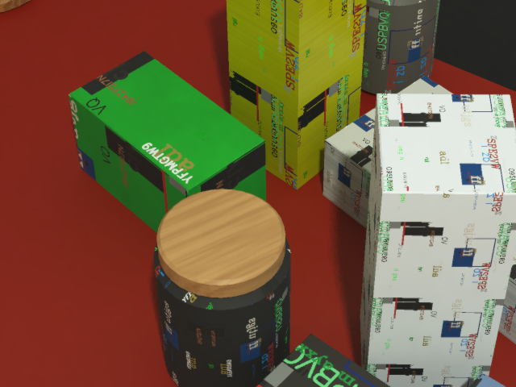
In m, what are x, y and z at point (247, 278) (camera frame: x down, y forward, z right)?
(0.047, 0.685, -0.006)

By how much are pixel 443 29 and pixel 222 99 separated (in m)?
0.553

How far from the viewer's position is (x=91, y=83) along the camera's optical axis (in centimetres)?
86.5

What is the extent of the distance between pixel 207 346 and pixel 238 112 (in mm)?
227

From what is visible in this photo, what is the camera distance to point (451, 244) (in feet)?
2.120

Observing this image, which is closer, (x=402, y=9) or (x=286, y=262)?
(x=286, y=262)

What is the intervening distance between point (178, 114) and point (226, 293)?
0.191 metres

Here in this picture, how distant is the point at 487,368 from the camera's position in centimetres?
72.5

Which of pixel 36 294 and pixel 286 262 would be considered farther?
pixel 36 294

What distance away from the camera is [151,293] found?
2.724ft

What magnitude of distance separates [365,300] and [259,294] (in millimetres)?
85

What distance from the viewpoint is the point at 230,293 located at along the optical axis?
68.8 cm

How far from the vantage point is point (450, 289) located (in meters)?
0.673

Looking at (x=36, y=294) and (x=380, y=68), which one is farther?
(x=380, y=68)

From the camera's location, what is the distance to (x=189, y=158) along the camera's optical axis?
812 millimetres

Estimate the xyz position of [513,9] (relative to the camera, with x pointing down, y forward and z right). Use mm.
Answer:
(-204, 1365, 282)

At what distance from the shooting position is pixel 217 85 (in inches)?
38.35
